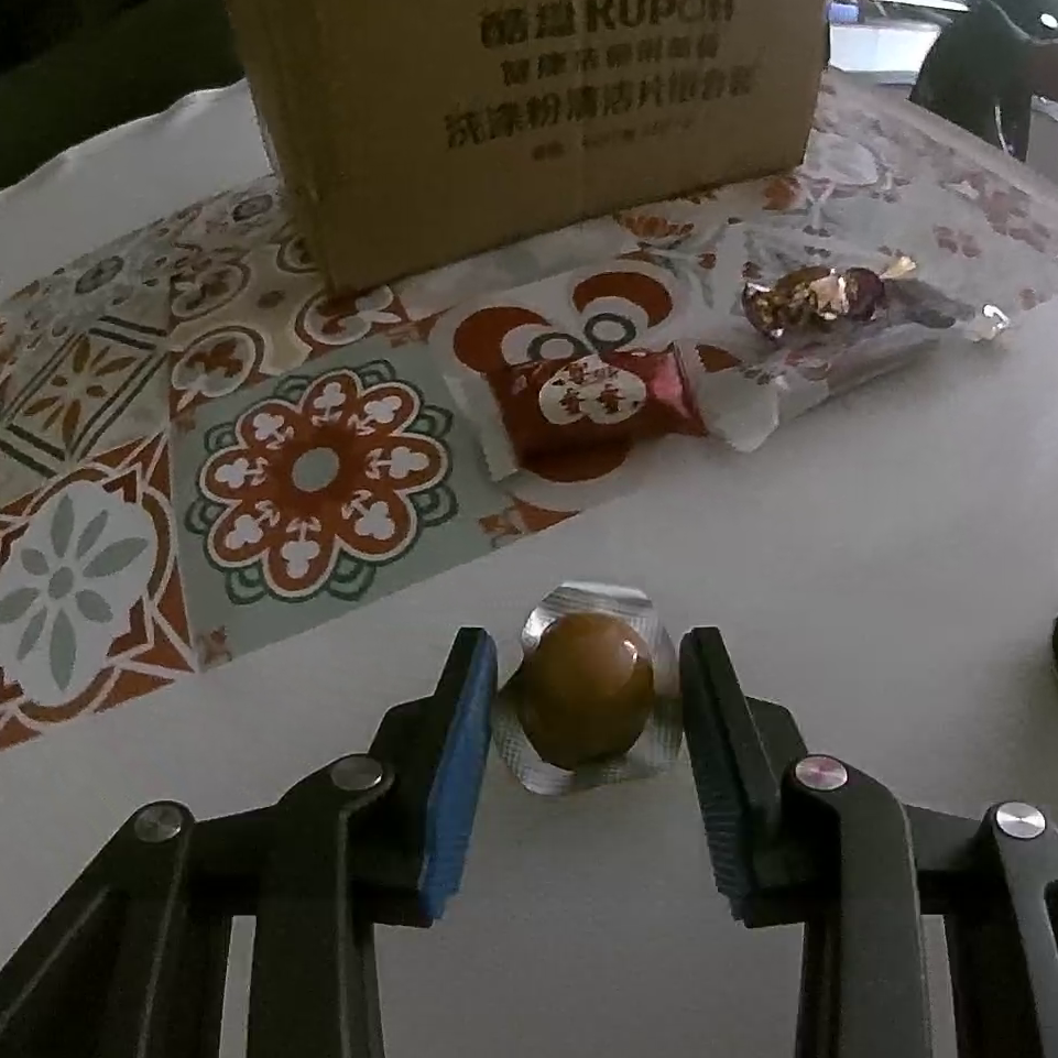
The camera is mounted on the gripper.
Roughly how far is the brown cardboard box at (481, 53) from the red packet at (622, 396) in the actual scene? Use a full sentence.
The actual distance between the brown cardboard box at (481, 53) and the red packet at (622, 396) is close to 0.12 meters.

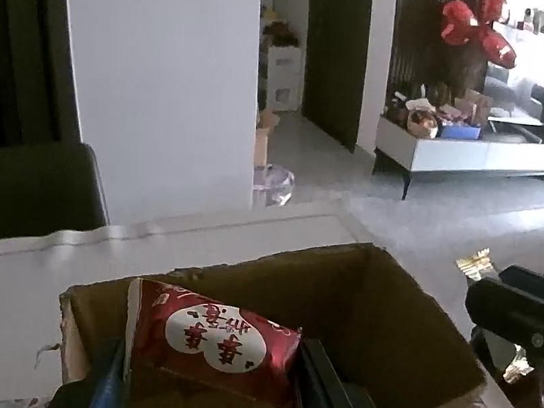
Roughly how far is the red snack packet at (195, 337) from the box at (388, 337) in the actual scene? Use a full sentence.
The actual distance between the red snack packet at (195, 337) and the box at (388, 337) is close to 0.24 meters.

